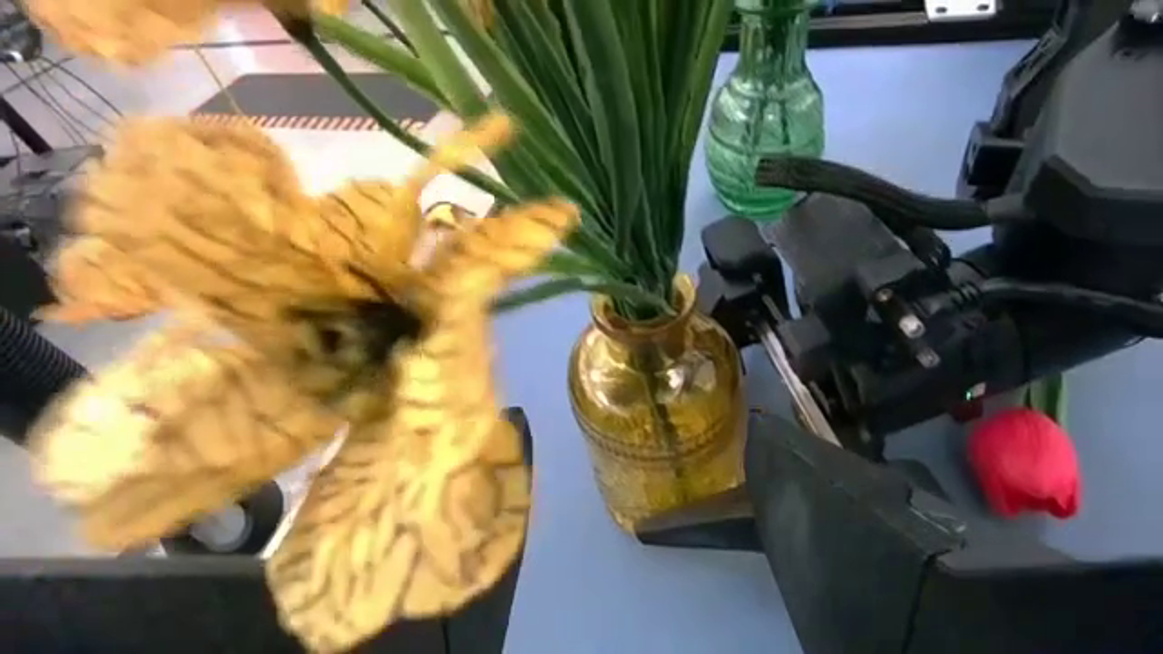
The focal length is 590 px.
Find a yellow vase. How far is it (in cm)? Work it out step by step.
Pixel: (656, 371)
Edge pixels: (580, 425), (739, 371)
Size in pixels = sqrt((739 - 580)^2 + (425 - 371)^2) = 168 px
Physical size ≈ 5.9 cm
Distance from the camera = focal length * physical size / size in pixels = 590 * 5.9 / 168 = 20.7 cm
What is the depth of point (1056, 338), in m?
0.20
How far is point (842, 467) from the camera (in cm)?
8.0
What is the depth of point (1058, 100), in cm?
16.4
